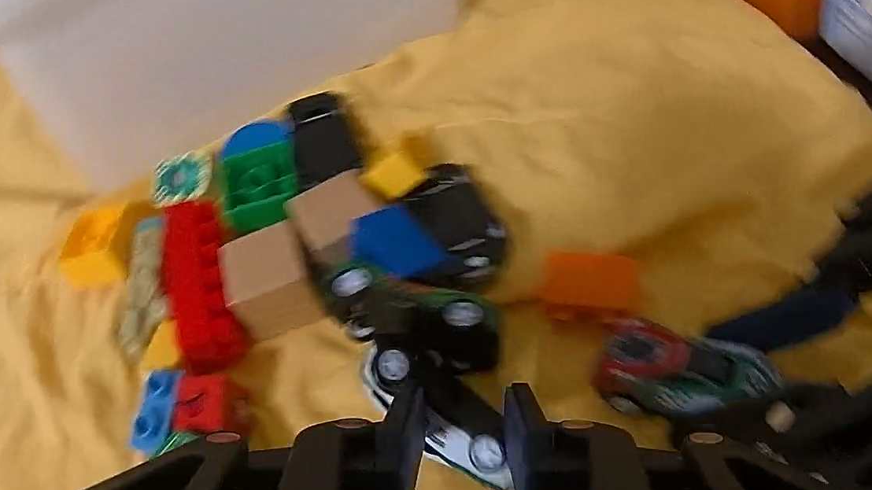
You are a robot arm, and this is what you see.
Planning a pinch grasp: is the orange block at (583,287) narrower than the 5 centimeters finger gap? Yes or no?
Yes

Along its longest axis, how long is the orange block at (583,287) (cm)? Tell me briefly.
The span of the orange block at (583,287) along its longest direction is 3.3 centimeters.

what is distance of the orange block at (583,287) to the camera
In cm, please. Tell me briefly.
The orange block at (583,287) sits 19.6 centimeters from the camera.

